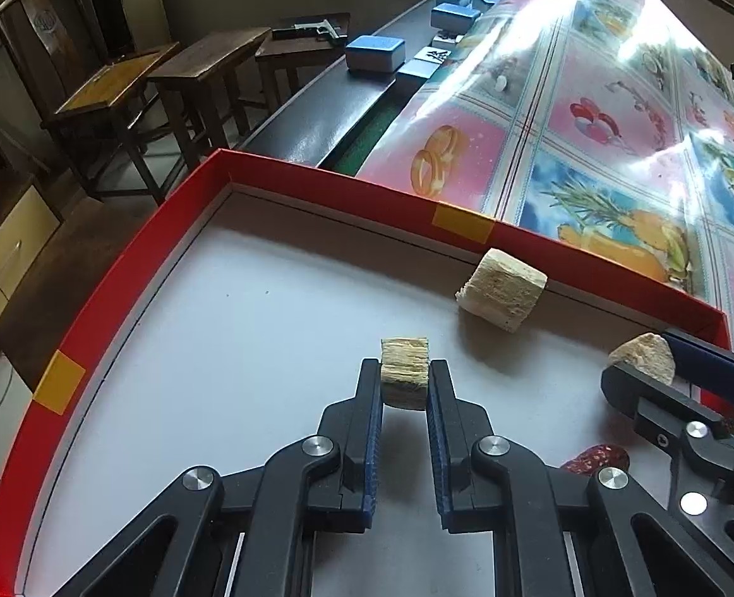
**Question:** Is the point at (513,331) or is the point at (203,167) the farther one from the camera?
**Answer:** the point at (203,167)

**Question:** Work out how far the red tray at pixel (110,298) is from the camera's viewpoint. Answer in meters. No need to be exact.
**Answer:** 0.14 m

**Question:** From where this photo was taken, how far away is the point at (528,329)? Answer in meters. No need to be exact.
**Answer:** 0.15 m

**Question:** depth from camera for the point at (266,149)
Answer in meters. No need to be exact.
**Answer:** 0.23 m

**Question:** What distance separates the red tray at pixel (110,298) from the point at (203,167)? Answer in meters. No need to be exact.
**Answer:** 0.07 m

